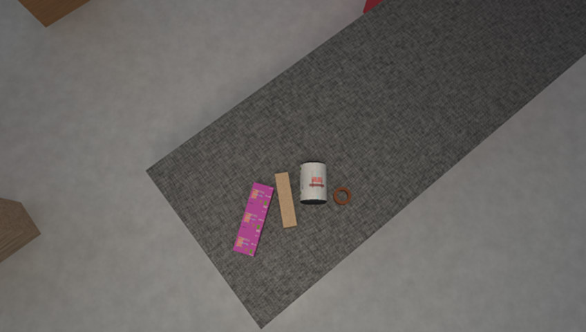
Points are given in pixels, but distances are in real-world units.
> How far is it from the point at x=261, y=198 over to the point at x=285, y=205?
7 cm
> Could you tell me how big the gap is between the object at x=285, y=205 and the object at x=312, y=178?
2 cm
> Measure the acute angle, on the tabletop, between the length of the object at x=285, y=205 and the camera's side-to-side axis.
80 degrees
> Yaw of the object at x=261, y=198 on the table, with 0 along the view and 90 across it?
11 degrees
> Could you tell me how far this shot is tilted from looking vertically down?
14 degrees
